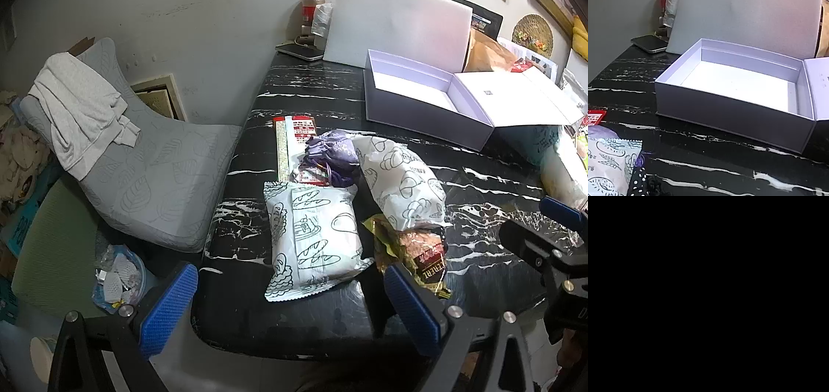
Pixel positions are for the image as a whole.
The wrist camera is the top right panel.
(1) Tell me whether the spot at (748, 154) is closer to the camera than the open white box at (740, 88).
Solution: Yes.
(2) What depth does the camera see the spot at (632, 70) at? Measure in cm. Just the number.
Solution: 48.6
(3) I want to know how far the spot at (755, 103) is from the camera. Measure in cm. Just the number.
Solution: 28.8
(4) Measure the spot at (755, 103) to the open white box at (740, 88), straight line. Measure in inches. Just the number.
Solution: 5.5
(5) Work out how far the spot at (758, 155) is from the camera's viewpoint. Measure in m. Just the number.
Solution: 0.290
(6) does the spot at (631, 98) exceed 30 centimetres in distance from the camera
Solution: Yes.
